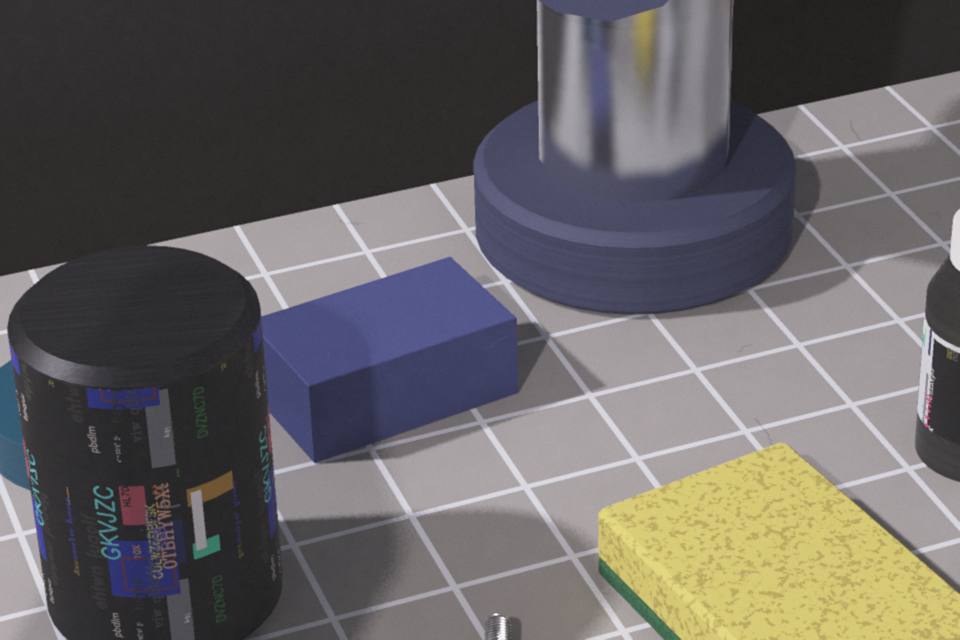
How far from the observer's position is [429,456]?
902 millimetres

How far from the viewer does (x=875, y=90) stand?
3.643 feet

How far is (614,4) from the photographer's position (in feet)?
2.987

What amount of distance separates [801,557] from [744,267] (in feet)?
0.610

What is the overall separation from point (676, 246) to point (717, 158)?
4.6 cm

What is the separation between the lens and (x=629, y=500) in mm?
836

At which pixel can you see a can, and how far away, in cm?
[148,446], 76.5 cm

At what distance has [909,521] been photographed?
0.865 metres

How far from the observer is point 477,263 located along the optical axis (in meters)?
1.004

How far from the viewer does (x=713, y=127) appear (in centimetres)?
97.0

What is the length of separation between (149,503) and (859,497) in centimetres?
24.3

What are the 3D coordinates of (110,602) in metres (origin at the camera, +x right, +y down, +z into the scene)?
(-0.110, 0.084, 0.798)

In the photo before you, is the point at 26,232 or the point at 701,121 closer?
the point at 701,121

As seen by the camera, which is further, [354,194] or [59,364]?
[354,194]

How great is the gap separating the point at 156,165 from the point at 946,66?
38.1 cm

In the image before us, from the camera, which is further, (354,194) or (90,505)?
(354,194)

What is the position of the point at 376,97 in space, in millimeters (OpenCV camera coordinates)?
(-44, -96, 1147)

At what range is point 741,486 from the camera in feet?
2.759
